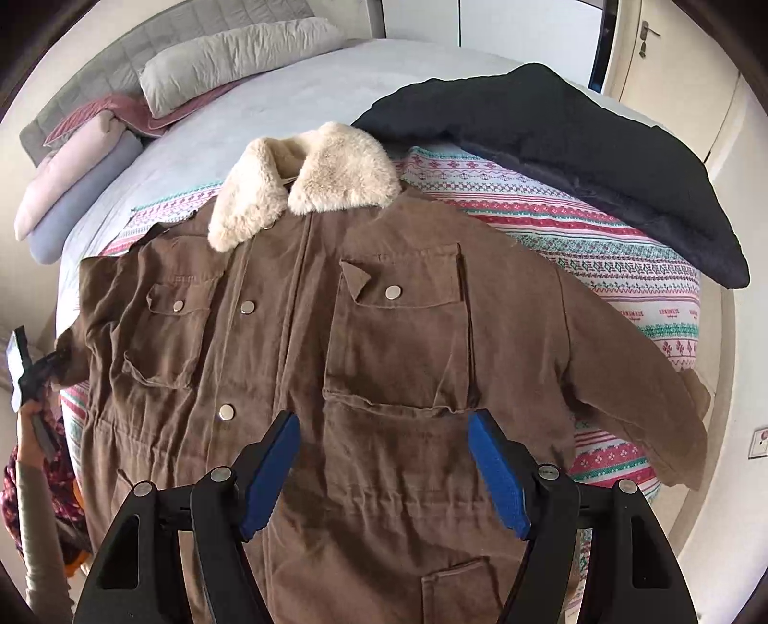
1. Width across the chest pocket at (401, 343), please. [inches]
Somewhere near 4.5in.
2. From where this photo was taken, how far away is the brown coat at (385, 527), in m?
Depth: 0.176m.
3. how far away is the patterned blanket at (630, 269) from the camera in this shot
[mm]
The camera is 263mm from the patterned blanket at (630, 269).
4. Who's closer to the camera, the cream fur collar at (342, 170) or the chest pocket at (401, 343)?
The chest pocket is closest.
